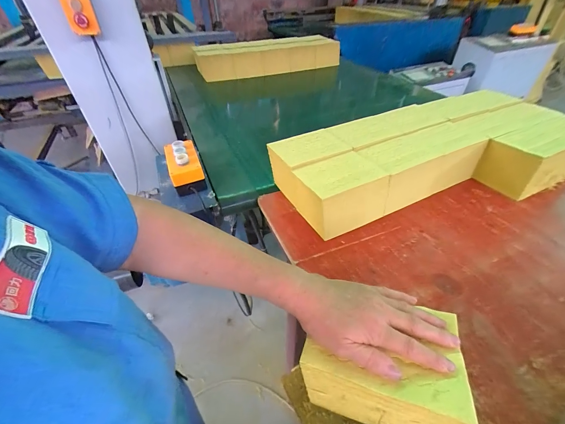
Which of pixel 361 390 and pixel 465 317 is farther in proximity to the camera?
pixel 465 317

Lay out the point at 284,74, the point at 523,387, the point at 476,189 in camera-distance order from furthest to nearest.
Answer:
the point at 284,74 → the point at 476,189 → the point at 523,387

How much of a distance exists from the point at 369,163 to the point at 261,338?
1.017 m

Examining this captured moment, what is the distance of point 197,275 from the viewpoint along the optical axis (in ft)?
1.016

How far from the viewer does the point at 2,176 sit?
0.201 metres

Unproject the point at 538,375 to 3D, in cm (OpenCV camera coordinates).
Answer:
(34.8, 22.2, 35.8)

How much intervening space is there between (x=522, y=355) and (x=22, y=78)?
2.083m

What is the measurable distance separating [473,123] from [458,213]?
0.289 meters

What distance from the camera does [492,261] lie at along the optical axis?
50.7 centimetres

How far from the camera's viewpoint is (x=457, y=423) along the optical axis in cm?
23.3

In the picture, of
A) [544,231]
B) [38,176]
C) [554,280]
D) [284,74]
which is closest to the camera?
[38,176]

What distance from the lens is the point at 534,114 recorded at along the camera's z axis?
0.775 metres

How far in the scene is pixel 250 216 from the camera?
2.183ft

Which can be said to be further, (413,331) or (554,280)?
(554,280)

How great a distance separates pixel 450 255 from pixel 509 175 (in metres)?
0.297

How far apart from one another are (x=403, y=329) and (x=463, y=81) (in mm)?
2431

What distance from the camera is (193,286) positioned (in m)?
1.389

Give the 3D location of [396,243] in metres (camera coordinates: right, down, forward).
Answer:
(0.235, 0.065, 0.546)

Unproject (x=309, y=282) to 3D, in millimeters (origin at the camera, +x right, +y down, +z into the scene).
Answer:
(31, 81, 305)

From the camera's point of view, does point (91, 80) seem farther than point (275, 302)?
Yes

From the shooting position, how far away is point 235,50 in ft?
4.433

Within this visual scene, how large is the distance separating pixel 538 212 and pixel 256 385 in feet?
3.666

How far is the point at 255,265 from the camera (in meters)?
0.312
